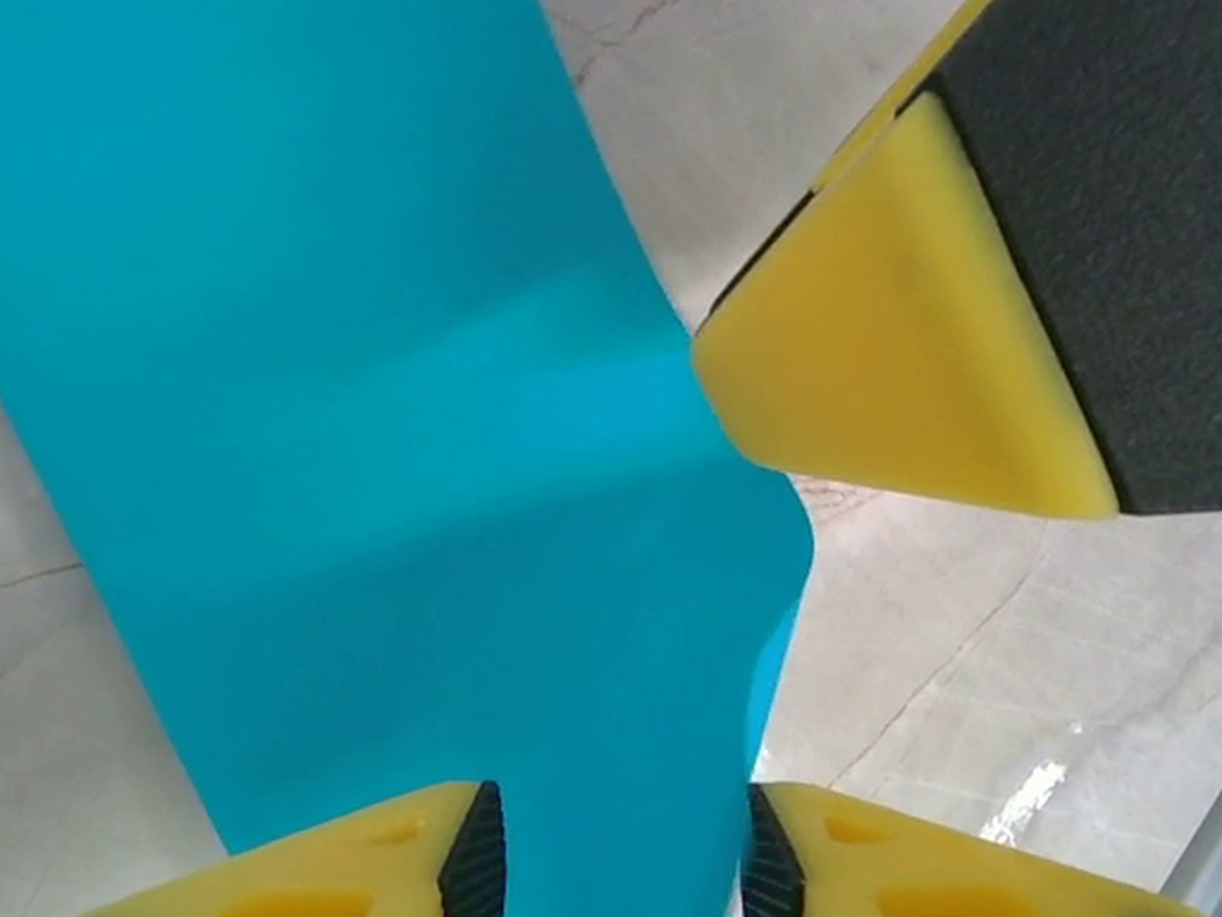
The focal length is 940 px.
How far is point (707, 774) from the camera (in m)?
0.175
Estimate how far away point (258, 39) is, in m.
0.145
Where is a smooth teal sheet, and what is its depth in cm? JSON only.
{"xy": [242, 173], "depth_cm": 14.2}
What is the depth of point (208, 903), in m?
0.067
